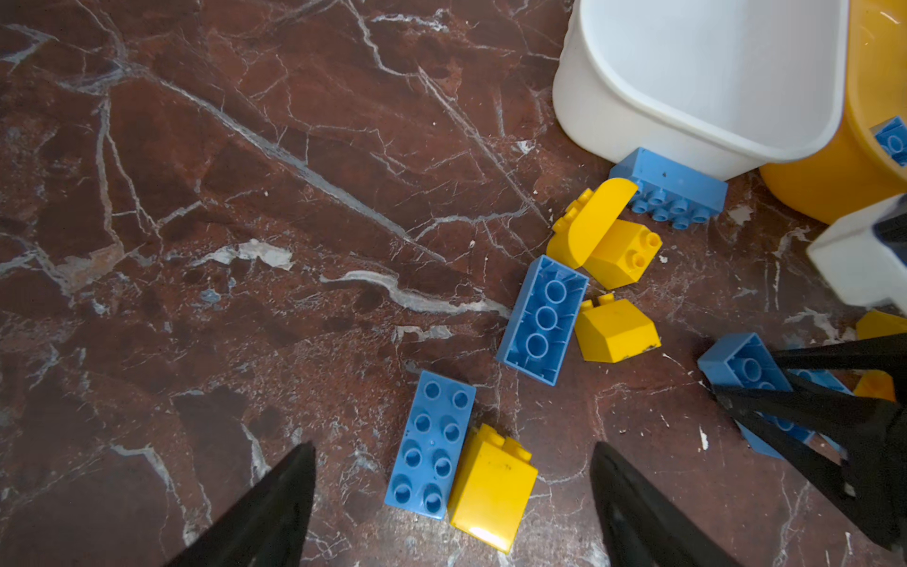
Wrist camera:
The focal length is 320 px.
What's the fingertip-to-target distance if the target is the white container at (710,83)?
33.0 cm
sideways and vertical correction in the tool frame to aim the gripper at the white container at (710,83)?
21.1 cm right and 10.7 cm up
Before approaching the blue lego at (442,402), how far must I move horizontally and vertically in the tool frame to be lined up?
0.3 cm left and 4.4 cm down
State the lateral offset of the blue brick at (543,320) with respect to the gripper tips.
5.7 cm right
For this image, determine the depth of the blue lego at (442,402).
17.2 cm
